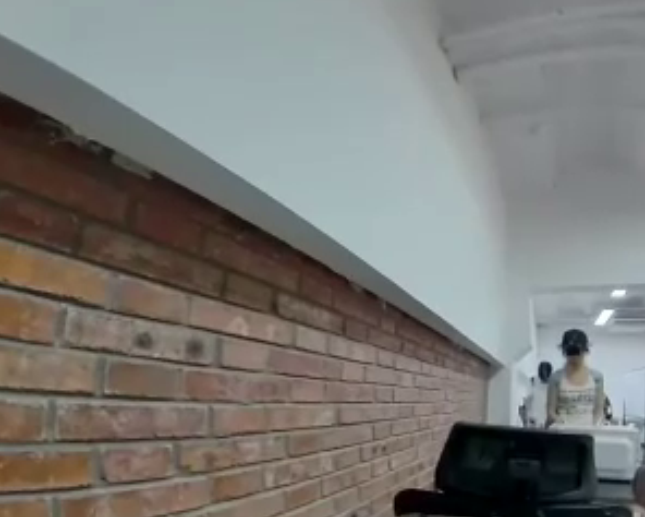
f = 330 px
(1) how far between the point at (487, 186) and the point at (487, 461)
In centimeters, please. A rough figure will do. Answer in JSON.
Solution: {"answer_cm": 209}
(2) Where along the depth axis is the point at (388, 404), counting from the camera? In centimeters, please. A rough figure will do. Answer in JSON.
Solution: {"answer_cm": 100}
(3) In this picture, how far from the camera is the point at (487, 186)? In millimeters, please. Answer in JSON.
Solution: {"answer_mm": 2167}
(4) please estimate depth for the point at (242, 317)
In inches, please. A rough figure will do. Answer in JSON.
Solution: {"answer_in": 25}
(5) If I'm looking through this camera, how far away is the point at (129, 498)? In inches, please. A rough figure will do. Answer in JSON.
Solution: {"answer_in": 15}
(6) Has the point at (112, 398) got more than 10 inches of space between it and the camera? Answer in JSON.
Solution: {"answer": true}
